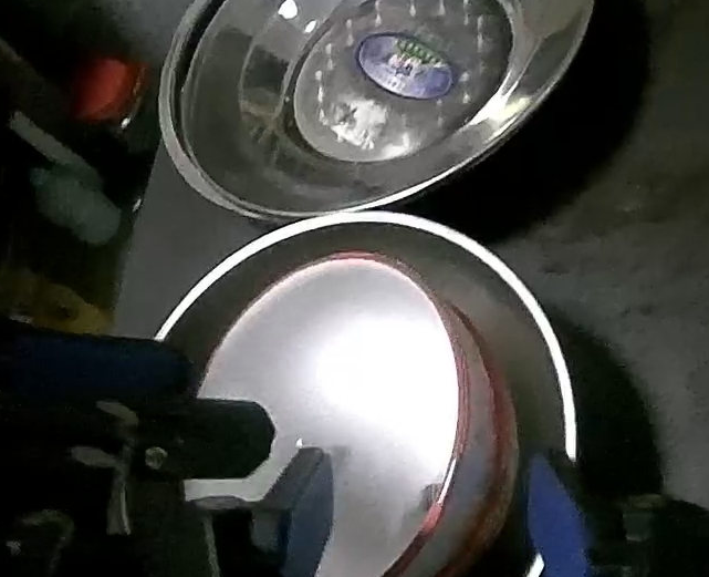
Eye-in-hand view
Tell me the distance from the camera to the spot at pixel 236,243. Report lengths in cm. Answer in JSON.

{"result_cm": 30}

distance the spot at pixel 177,369 and the spot at pixel 86,75
Report lengths in cm. Answer in JSON.

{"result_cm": 121}

The spot at pixel 86,75 is further than the spot at pixel 254,181 by how much, in cm? Answer in JSON.

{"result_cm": 101}

Can you tell me which is farther away, the spot at pixel 177,369 or the spot at pixel 93,424? Answer in JSON.

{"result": "spot at pixel 177,369"}

Depth to the spot at pixel 340,278, please. Report lengths in cm. Answer in JSON.

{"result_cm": 18}

So how far away from us is the spot at pixel 174,550 in this picture, in cm? Answer in JSON.

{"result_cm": 8}

